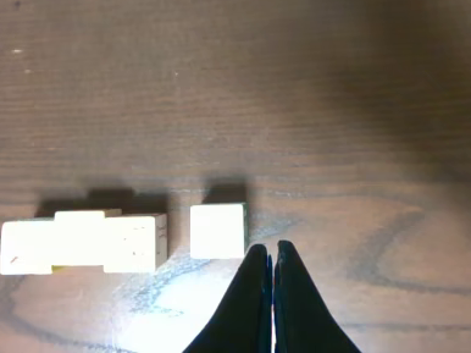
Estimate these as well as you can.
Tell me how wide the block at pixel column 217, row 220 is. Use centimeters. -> 3.1
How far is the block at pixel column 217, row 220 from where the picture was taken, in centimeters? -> 22.6
